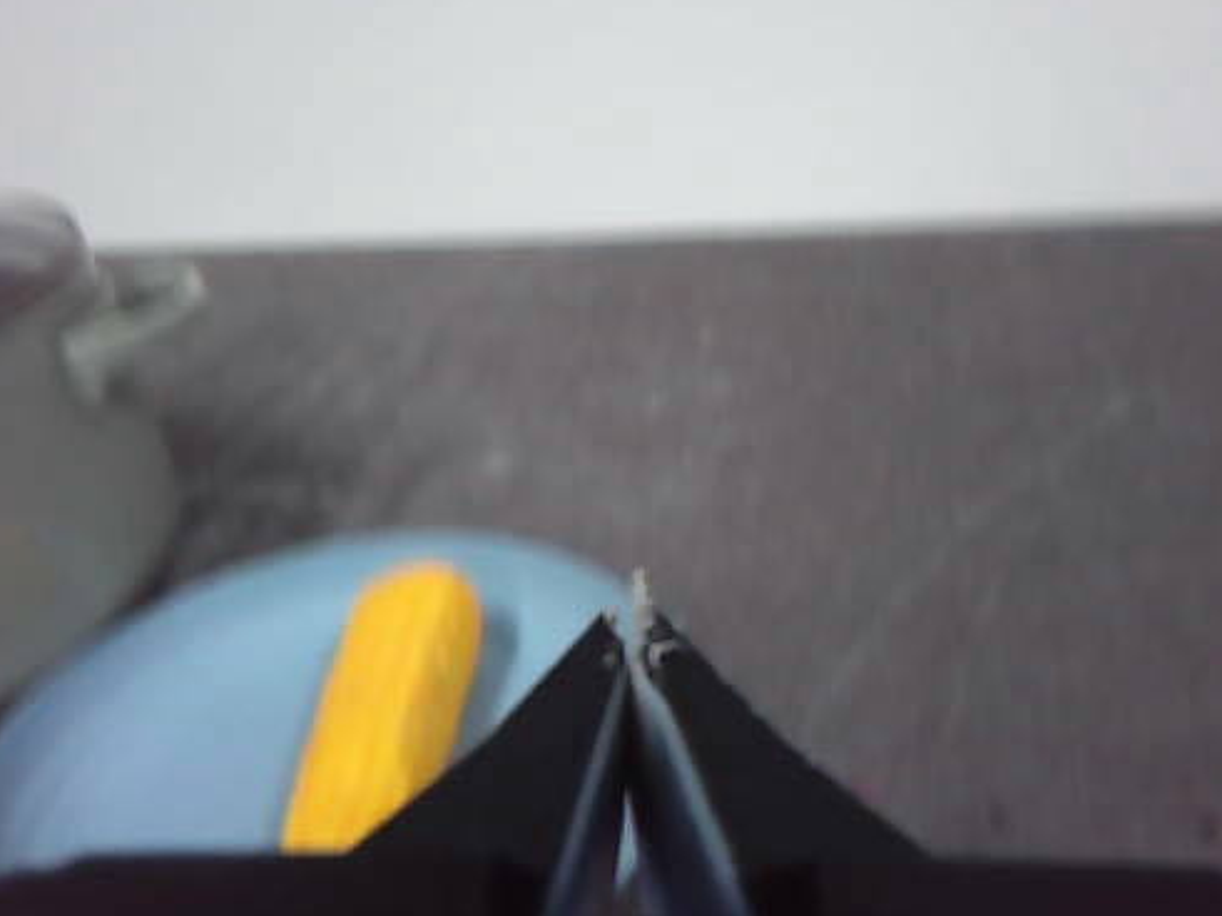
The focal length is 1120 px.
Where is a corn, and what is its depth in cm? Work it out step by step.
Position in the image: (389, 710)
Endpoints: (322, 694), (453, 734)
Size in the image = √((453 − 322)² + (734 − 694)²) = 137 px
Actual size ≈ 3.9 cm
Depth = focal length × actual size / size in the image = 1120 × 3.9 / 137 = 31.9 cm
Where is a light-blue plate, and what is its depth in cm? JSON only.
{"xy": [160, 743], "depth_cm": 34.8}
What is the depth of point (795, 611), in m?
0.390
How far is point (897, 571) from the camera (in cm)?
40.6
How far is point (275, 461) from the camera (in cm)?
52.8
